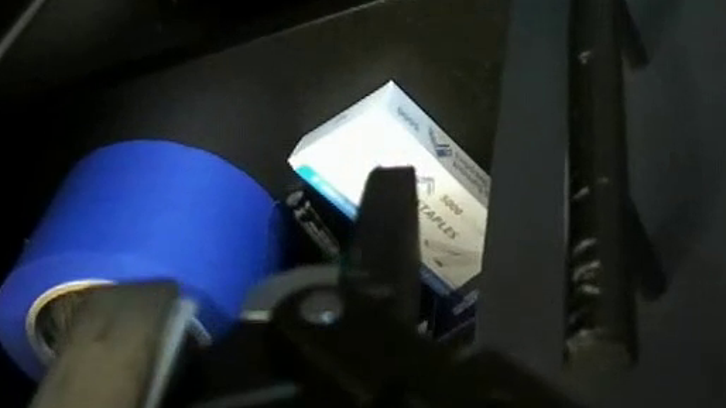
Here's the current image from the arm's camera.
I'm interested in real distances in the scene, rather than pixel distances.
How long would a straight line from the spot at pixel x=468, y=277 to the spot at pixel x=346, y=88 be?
The distance separating the spot at pixel x=468, y=277 and the spot at pixel x=346, y=88 is roughly 10.4 cm.
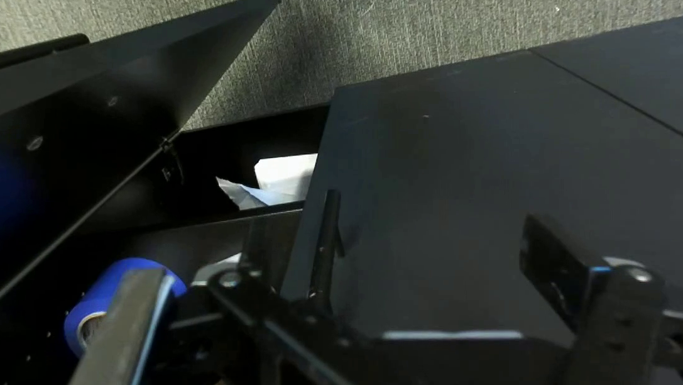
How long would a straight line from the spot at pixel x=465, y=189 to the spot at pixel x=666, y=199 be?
The distance separating the spot at pixel x=465, y=189 and the spot at pixel x=666, y=199 is roughly 12.9 cm.
